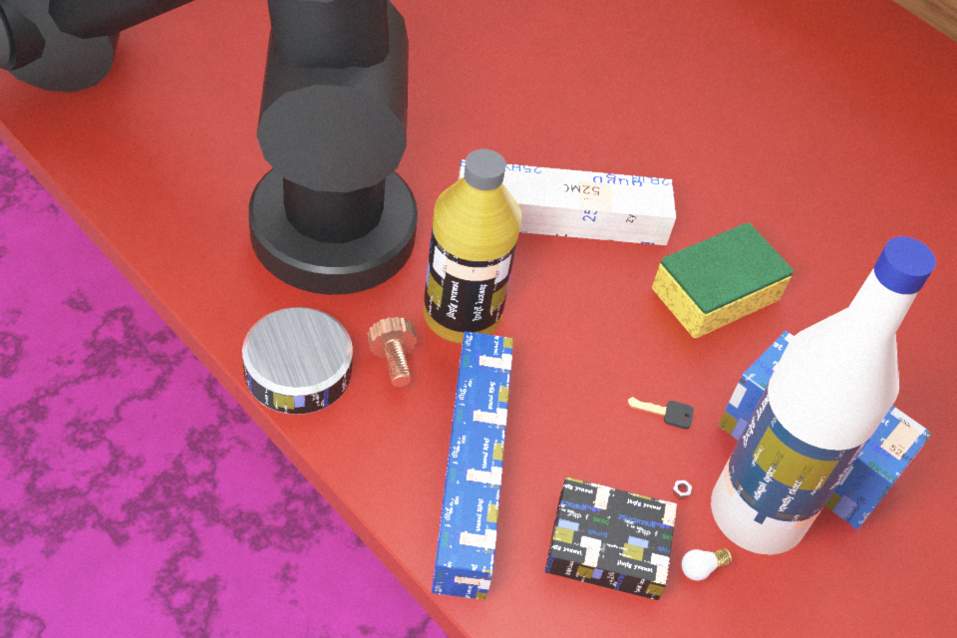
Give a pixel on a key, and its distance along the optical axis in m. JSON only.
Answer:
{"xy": [669, 412], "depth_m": 0.976}

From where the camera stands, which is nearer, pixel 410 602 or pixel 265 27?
pixel 265 27

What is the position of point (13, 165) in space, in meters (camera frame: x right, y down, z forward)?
(-0.780, -0.257, 2.024)

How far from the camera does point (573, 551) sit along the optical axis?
0.862m

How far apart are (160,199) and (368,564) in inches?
29.30

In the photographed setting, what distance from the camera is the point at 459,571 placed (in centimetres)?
83.0

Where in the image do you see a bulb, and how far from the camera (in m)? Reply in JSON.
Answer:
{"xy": [704, 562], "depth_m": 0.875}

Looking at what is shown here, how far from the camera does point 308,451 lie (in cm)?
92.2

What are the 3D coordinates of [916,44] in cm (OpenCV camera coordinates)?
(47.8, -30.0, 131.7)

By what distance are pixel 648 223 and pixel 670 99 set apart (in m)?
0.206

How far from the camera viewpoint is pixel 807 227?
1126mm

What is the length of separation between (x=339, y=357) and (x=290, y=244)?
0.400 feet

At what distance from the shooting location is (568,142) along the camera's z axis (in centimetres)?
116.3

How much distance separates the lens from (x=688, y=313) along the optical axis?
3.350 ft

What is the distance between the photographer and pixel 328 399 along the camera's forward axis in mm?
935

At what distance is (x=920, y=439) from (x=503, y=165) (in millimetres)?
371

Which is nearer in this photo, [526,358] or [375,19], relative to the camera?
[375,19]

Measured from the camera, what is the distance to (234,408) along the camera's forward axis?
1778mm

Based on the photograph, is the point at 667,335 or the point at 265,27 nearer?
the point at 667,335
